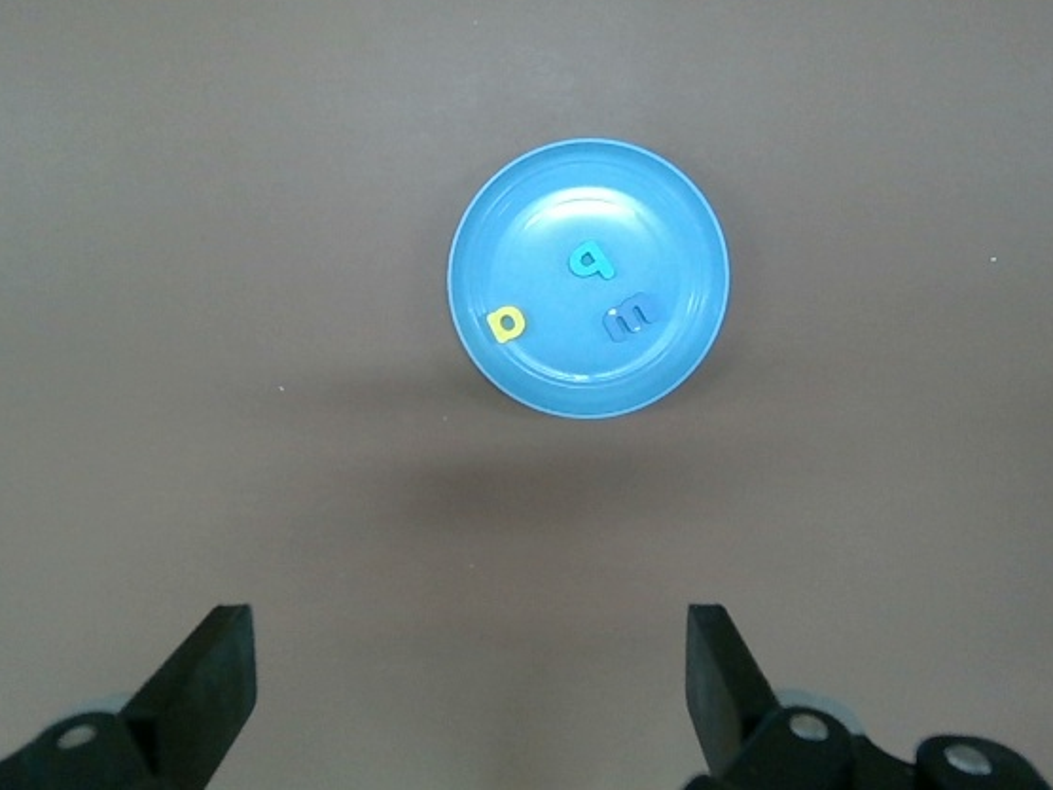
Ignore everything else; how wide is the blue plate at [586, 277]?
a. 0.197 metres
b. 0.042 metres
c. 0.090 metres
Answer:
a
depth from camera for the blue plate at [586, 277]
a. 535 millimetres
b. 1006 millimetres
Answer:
a
